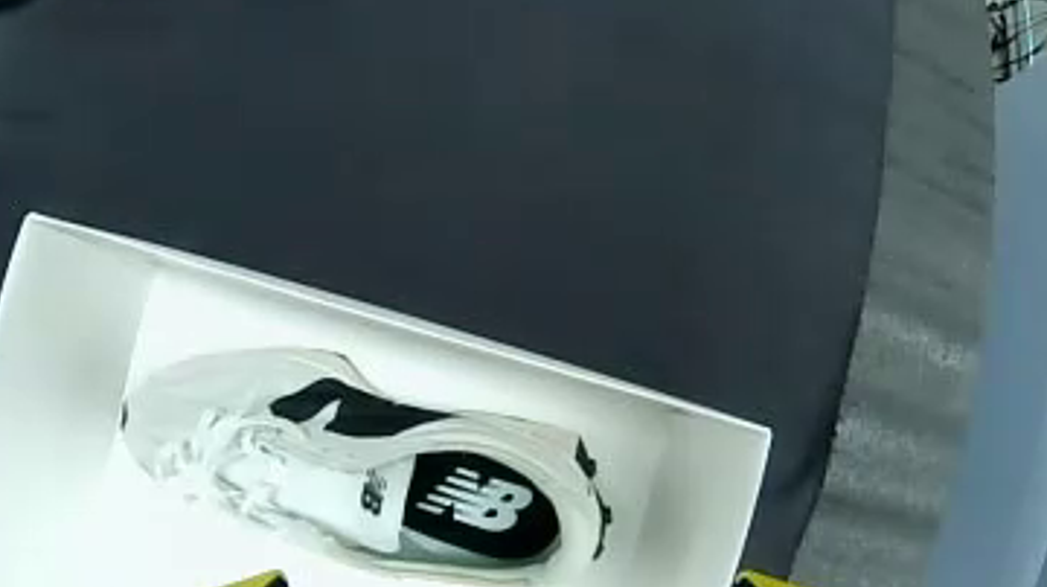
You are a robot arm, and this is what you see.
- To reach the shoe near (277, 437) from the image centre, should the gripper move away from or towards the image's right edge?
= away from
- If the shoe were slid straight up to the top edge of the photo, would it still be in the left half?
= yes
